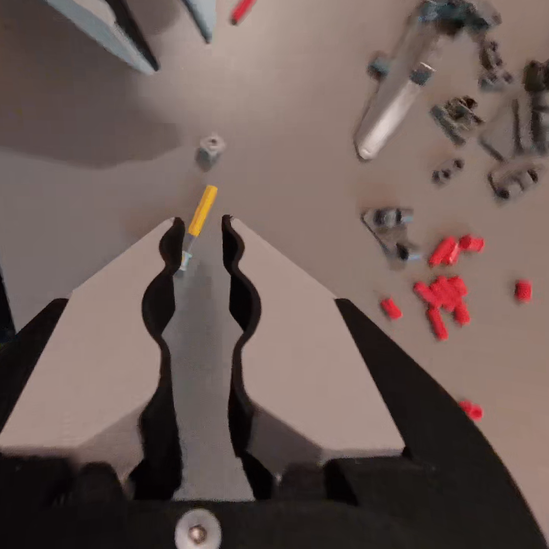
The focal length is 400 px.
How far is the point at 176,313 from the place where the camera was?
176 mm

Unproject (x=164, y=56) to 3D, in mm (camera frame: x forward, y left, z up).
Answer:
(167, 50, 98)

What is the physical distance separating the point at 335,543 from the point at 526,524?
2.9 cm

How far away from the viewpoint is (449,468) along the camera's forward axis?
0.224 feet

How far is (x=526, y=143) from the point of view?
217 millimetres

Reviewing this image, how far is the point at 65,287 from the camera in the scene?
0.160 meters

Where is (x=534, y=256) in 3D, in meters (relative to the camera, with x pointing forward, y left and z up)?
(0.229, -0.126, 0.010)

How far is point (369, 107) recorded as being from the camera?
0.196 m

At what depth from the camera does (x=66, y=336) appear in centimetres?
7.7

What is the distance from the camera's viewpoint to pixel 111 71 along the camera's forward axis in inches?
6.32

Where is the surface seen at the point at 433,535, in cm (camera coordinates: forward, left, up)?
(5.9, -2.0, -3.5)

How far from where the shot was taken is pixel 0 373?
0.067m

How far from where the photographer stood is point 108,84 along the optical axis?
0.160 metres
